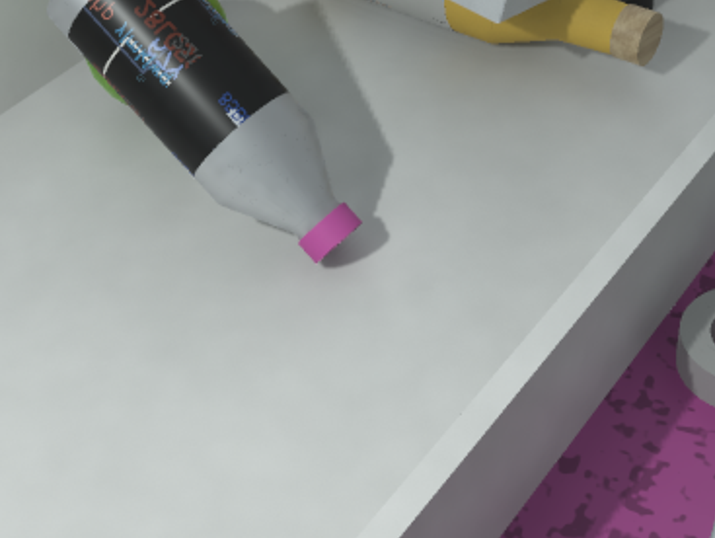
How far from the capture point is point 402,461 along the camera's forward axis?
491 millimetres

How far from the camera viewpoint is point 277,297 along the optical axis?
22.28 inches

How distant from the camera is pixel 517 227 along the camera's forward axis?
23.03 inches

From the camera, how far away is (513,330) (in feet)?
1.759

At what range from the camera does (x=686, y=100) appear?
0.645 meters

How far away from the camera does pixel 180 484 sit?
49.4 cm

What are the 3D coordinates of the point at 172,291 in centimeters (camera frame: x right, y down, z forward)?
(-8.8, 1.1, 57.6)

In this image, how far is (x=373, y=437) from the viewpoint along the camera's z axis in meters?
0.501

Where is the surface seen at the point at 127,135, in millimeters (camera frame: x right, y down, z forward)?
(-127, -74, 668)

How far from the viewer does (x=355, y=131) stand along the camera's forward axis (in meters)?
0.652

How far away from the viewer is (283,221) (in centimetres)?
56.1
